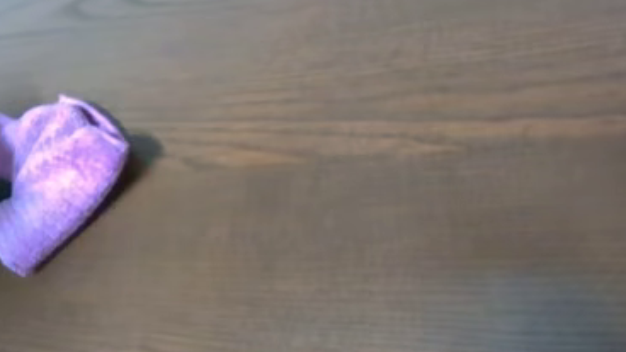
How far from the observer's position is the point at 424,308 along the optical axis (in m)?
0.294

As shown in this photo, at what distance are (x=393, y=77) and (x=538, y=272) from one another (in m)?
0.181

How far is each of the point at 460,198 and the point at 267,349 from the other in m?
0.143

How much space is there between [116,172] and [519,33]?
12.12 inches

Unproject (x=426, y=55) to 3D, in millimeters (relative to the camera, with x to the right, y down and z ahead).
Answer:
(83, -88, 410)

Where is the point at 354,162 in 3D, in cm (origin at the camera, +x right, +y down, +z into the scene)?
(2.8, -0.9, 37.1)

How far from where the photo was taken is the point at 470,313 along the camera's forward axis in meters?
0.285

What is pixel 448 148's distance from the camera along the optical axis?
0.353m

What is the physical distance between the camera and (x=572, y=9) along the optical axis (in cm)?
39.1

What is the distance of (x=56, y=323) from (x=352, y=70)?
280 mm

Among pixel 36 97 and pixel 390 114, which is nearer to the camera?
pixel 390 114

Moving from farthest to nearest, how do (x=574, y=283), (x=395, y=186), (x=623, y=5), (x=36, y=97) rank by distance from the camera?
(x=36, y=97) → (x=623, y=5) → (x=395, y=186) → (x=574, y=283)

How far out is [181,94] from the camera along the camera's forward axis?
47.7 cm

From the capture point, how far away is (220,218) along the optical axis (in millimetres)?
379

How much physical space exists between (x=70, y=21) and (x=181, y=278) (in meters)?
0.399

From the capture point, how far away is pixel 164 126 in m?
0.457

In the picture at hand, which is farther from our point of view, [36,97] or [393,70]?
[36,97]

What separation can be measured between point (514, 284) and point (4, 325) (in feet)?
1.127

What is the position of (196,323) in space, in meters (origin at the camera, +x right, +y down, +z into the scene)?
(-0.072, 0.091, 0.334)

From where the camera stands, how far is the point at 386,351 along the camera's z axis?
287 mm

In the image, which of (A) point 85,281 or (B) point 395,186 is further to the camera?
(A) point 85,281

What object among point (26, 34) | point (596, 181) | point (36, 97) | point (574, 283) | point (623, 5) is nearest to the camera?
point (574, 283)

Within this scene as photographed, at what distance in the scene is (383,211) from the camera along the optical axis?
1.115 ft
